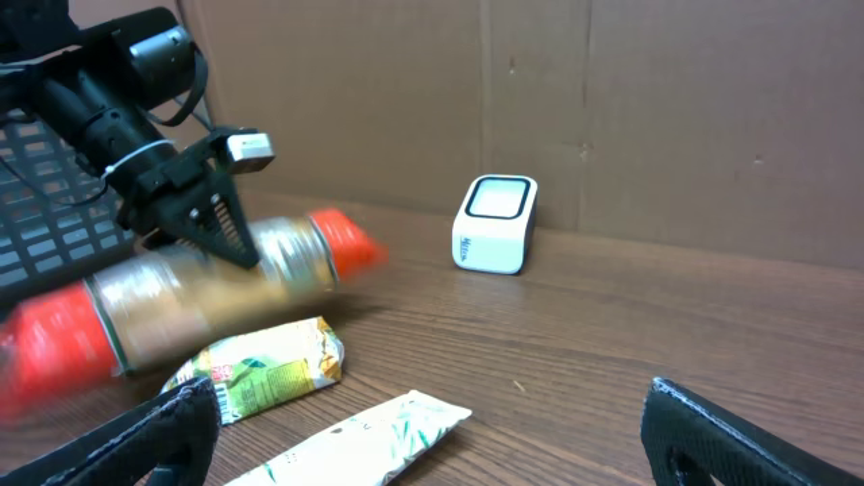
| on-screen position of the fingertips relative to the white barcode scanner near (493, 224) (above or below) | below |
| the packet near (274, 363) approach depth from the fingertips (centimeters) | 20.4 |
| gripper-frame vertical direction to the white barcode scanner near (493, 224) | down |
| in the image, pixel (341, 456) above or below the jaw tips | below |
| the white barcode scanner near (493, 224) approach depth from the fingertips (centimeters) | 41.3 |
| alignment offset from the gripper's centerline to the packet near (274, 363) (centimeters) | left: 12.4, down: 16.2 |
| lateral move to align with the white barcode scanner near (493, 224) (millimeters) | right: 75 |
